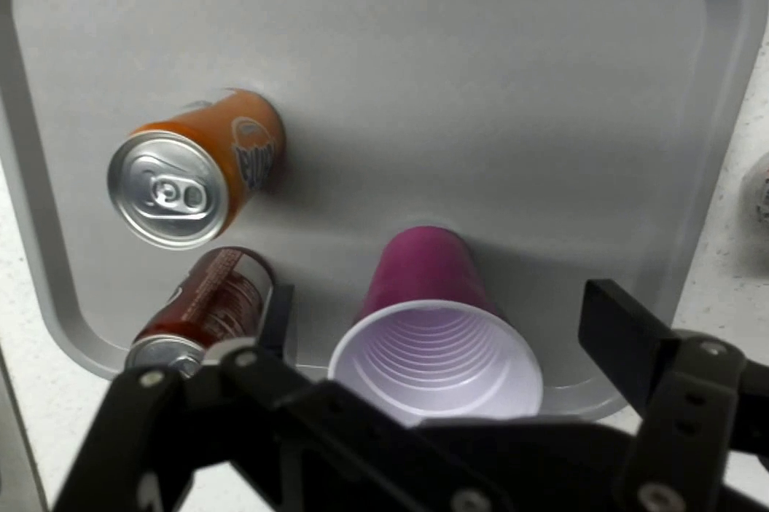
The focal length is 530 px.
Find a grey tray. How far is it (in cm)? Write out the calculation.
Location: (510, 113)
Opposite edges: (14, 202), (708, 202)
Span in the image = 708 − 14 = 694 px
Real span ≈ 41.0 cm
Depth = focal length × real span ÷ span in the image = 530 × 41.0 ÷ 694 = 31.3 cm
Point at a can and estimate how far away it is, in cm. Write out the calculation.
Location: (192, 163)
Opposite edges: (174, 116), (228, 225)
Span in the image = √((228 − 174)² + (225 − 116)²) = 122 px
Real span ≈ 5.1 cm
Depth = focal length × real span ÷ span in the image = 530 × 5.1 ÷ 122 = 22.2 cm
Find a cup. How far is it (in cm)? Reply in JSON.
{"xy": [432, 357], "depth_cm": 29.9}
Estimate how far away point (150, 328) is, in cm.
26.9
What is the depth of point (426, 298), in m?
0.218
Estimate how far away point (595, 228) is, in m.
0.317
